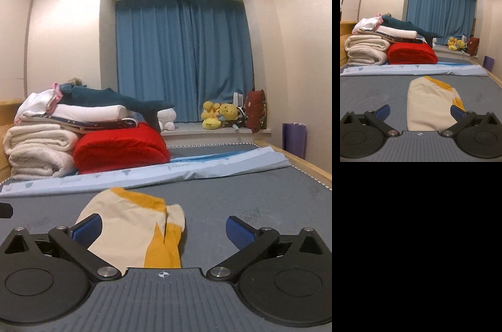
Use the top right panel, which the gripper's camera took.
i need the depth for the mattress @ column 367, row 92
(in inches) 24.0
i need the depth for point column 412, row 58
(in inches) 40.7
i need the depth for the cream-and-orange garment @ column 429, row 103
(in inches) 18.5
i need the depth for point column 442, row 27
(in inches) 76.8
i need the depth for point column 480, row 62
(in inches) 62.5
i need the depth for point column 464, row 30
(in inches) 78.1
